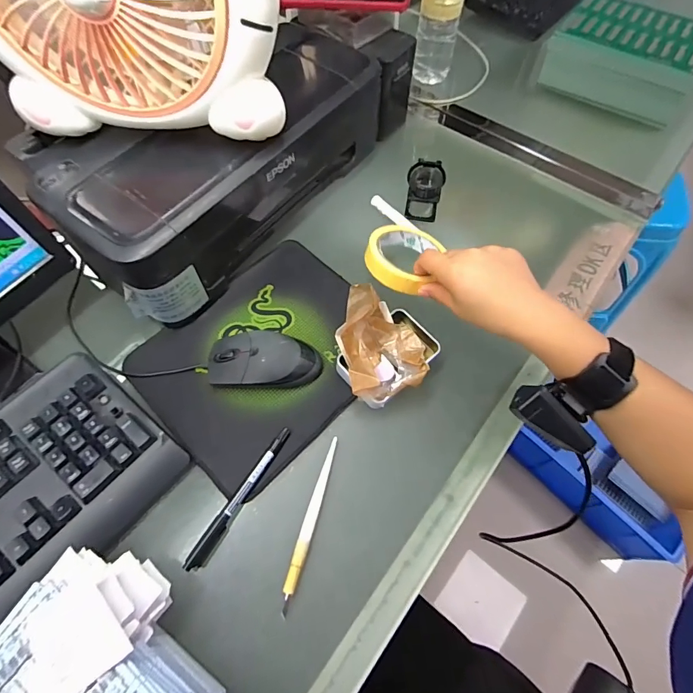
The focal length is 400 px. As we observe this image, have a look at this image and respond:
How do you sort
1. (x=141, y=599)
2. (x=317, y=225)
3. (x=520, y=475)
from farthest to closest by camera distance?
(x=520, y=475) → (x=317, y=225) → (x=141, y=599)

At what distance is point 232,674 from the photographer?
0.308 meters

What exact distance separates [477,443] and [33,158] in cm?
52.9

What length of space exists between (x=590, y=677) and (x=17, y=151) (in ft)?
2.724

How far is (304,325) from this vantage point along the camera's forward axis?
453 mm

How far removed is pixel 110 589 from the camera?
27.3 cm

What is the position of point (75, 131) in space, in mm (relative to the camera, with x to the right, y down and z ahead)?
(-266, -210, 396)

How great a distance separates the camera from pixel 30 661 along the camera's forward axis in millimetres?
261

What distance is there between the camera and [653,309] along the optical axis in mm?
1356

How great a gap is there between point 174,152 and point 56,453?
0.306 m

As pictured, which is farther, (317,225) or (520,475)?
(520,475)

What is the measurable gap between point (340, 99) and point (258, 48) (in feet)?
0.456

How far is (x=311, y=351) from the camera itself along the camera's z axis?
0.417 meters

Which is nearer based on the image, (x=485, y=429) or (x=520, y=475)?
(x=485, y=429)

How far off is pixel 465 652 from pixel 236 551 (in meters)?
0.352

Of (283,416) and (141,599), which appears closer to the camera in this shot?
(141,599)

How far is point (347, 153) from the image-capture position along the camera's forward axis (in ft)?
1.788

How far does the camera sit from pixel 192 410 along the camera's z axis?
0.406 m

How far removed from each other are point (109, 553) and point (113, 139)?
1.284 ft

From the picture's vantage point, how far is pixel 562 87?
0.653m

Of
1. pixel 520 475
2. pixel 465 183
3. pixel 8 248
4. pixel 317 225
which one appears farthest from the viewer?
pixel 520 475

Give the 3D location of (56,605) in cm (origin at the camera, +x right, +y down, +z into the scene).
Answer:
(-19.6, 17.5, 27.3)

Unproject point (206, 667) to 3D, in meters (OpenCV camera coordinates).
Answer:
(-0.107, 0.244, 0.308)
